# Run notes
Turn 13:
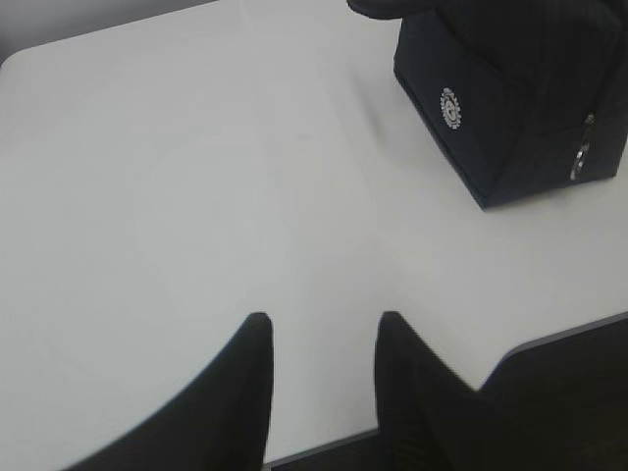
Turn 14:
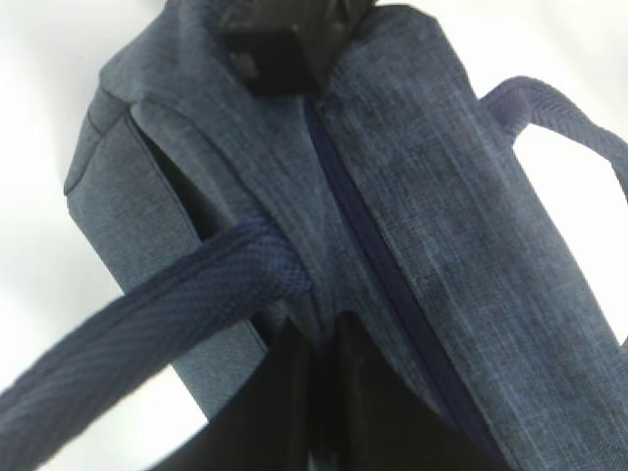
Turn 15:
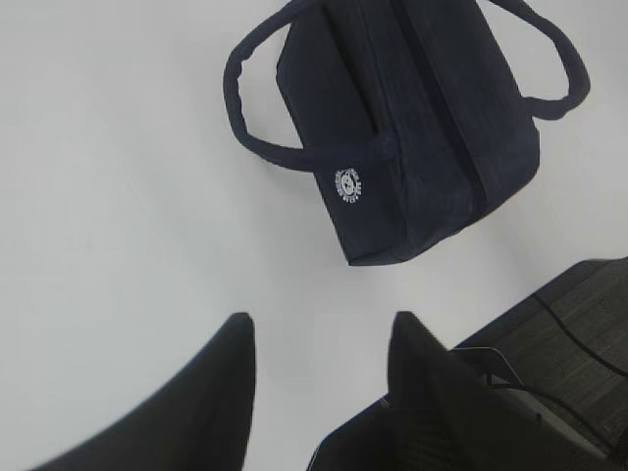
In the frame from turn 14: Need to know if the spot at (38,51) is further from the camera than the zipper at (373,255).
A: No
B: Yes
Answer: B
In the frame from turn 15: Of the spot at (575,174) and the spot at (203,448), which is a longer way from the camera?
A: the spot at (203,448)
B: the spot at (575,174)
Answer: B
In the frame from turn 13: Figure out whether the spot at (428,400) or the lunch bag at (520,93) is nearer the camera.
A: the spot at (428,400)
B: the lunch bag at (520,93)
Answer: A
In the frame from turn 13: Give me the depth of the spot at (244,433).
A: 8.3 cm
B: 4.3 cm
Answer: A
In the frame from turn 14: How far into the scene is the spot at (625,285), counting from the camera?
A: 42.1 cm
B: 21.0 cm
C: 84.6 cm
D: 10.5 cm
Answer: A
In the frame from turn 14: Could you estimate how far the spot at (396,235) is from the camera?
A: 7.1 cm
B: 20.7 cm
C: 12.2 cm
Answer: C
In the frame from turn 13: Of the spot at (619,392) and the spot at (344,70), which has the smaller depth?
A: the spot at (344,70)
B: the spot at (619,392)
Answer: B
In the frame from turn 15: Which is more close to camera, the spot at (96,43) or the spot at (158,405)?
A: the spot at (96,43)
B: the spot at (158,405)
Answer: B
